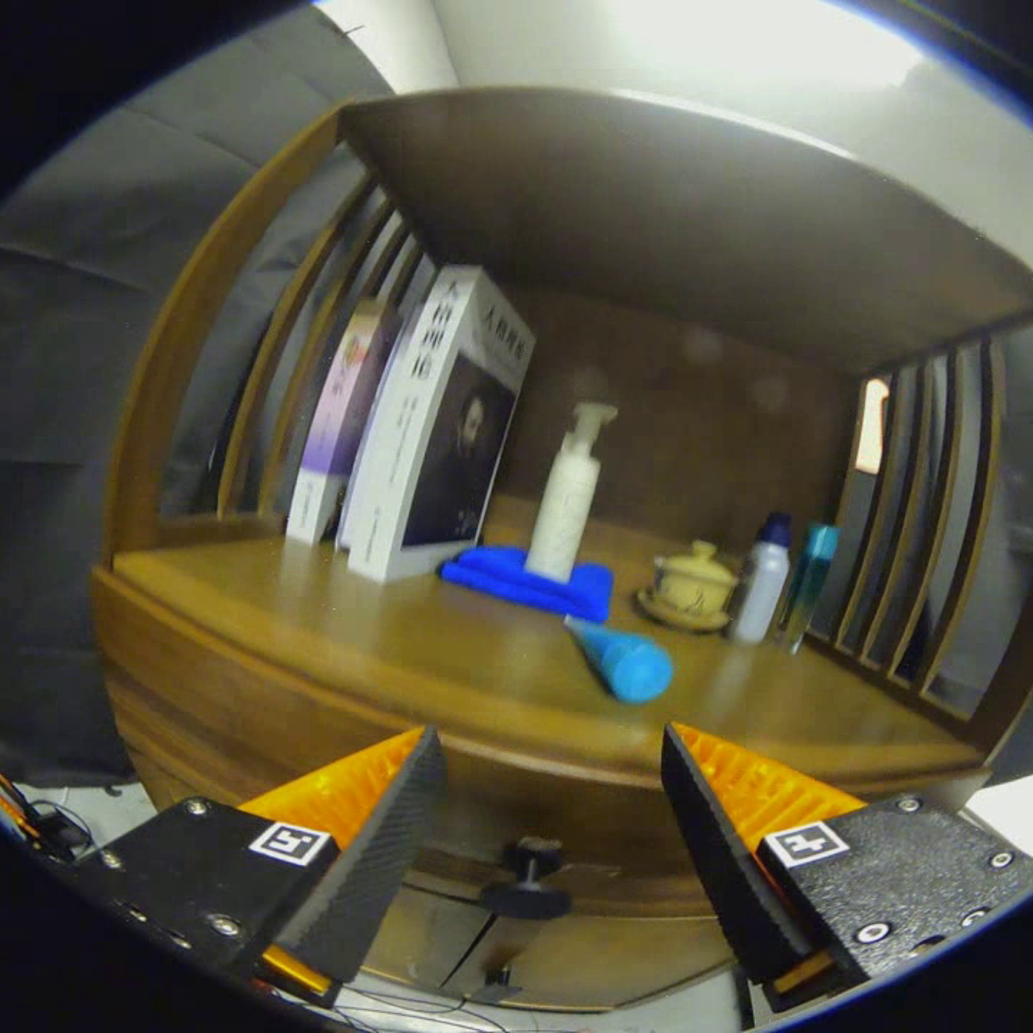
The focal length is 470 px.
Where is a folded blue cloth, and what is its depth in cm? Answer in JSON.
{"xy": [525, 581], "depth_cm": 36.2}
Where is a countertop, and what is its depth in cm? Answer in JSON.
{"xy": [339, 631], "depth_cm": 21.4}
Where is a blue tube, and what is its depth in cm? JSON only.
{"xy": [623, 660], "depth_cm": 21.5}
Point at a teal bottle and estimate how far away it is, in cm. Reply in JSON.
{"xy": [809, 581], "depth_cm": 41.2}
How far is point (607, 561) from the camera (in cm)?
51.6
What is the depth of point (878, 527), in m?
0.389
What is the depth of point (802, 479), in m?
0.500
